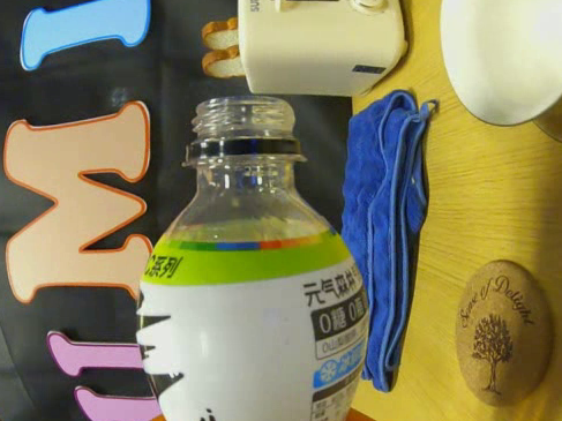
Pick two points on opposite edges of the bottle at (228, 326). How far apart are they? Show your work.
Actual size ≈ 5.3 cm
Opposite edges: (139, 316), (365, 342)
Size in pixels = sqrt((365 - 139)^2 + (342 - 316)^2) = 227 px
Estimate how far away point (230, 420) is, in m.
0.076
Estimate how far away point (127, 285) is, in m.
0.614
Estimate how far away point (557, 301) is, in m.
0.128
